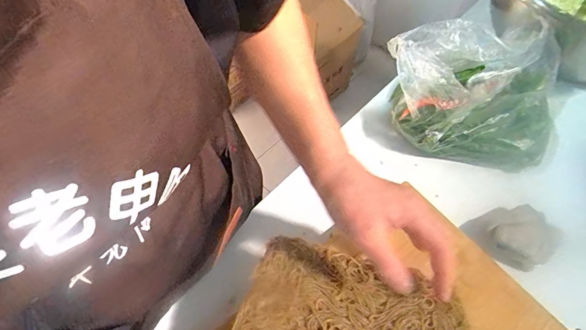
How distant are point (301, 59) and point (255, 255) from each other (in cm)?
26.3

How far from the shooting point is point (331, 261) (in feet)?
1.207

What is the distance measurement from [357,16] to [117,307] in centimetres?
159.0

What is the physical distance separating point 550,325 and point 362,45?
1465 millimetres

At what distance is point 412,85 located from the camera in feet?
1.767

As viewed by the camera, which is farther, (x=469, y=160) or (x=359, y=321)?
(x=469, y=160)

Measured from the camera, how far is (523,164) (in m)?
0.552

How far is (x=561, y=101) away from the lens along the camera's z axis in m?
0.680

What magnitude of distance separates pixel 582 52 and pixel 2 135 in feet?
2.614

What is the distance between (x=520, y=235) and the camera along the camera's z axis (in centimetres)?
47.1

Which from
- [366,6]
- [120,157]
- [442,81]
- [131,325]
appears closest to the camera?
[120,157]

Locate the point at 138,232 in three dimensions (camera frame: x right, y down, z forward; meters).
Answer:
(-0.106, 0.047, 0.246)

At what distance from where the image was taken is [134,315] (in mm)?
289

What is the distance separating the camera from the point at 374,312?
0.344 metres

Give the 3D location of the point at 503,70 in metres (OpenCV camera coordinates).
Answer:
(0.342, -0.153, 0.578)

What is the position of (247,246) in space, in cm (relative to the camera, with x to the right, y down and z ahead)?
(-6.1, 10.8, 47.4)

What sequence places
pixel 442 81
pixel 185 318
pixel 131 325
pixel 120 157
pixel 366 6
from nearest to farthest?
pixel 120 157 < pixel 131 325 < pixel 185 318 < pixel 442 81 < pixel 366 6

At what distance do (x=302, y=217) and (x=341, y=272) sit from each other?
0.124 metres

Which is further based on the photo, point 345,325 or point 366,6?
point 366,6

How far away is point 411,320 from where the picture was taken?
1.119 feet

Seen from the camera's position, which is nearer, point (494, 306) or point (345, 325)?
point (345, 325)

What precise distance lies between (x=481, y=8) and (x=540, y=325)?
786mm

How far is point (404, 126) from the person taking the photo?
54.3 centimetres
